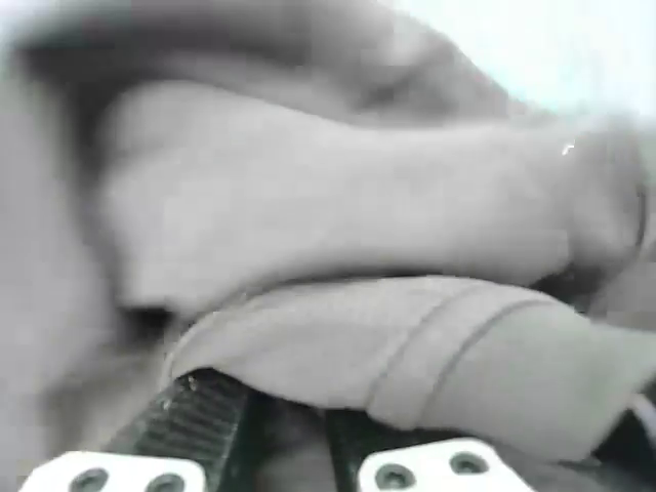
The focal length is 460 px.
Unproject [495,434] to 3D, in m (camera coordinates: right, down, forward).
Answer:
(0.033, 0.035, 0.085)

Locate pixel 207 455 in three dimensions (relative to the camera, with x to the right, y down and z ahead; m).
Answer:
(-0.020, 0.039, 0.086)

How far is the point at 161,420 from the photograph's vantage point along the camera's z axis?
0.313 feet

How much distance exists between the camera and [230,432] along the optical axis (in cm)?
9.2

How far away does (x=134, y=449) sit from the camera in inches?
3.43

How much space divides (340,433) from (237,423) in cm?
2.1

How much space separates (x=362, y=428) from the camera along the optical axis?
0.308ft

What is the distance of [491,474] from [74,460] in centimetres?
7.1

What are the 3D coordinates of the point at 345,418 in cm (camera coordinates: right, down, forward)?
(0.6, 3.7, 9.7)

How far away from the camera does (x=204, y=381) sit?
4.30 inches

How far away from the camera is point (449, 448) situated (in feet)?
0.28

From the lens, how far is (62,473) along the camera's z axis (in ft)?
0.26

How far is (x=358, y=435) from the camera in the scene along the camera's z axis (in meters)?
0.09

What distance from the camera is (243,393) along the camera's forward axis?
106 mm

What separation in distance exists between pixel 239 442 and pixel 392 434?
0.099 ft
